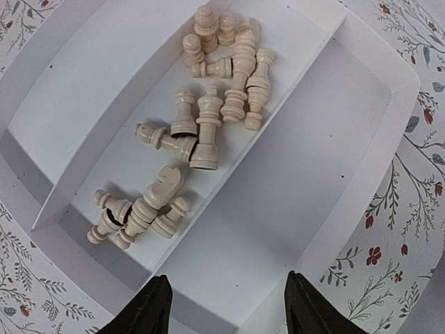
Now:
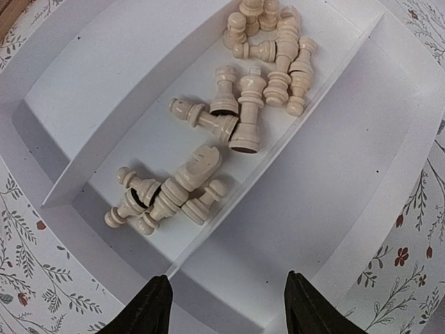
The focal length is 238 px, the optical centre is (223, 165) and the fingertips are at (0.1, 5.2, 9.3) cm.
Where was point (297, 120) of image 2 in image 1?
[256, 134]
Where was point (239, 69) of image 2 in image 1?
[197, 89]
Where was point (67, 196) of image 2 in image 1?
[54, 217]
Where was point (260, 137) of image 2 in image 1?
[217, 155]
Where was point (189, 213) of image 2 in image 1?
[158, 229]
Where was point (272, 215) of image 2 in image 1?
[235, 224]
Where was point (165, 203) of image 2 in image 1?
[136, 221]
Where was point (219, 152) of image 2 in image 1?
[180, 173]
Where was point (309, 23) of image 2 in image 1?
[270, 30]
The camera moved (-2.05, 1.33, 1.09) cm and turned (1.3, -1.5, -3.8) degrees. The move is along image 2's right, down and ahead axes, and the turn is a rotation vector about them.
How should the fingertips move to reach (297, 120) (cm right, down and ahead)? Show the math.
In image 1: (256, 134)
Lens distortion: too large to triangulate
Depth ≈ 14.8 cm
Right of the camera ≈ 4.8 cm
Down from the camera ≈ -2.9 cm
From the fingertips = (right, down, depth) - fingertips = (4.8, -2.9, 14.8) - (0.1, 5.2, 9.3) = (4.7, -8.1, 5.5) cm
Would closing now pinch that exact spot? no
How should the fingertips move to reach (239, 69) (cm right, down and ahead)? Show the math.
In image 1: (197, 89)
Lens distortion: small
With the camera's turn undone = (197, 89) rotated by (-1.3, 1.5, 3.8) degrees = (208, 94)
Disparity in x = 208 - 239 = -31 px
Pixels from centre = 208 - 223 = -15 px
Depth = (focal length × move right - pixels from centre × move ahead) / disparity = (238 × (-2.05) - (-15) × 1.09) / (-31) = (-487.9 - (-16.35)) / (-31) = -471.55 / (-31) = 15.2 cm
Right of the camera ≈ 1.1 cm
Down from the camera ≈ -6.4 cm
From the fingertips = (right, down, depth) - fingertips = (1.1, -6.4, 15.2) - (0.1, 5.2, 9.3) = (1.0, -11.6, 5.9) cm
Would closing now pinch that exact spot? no
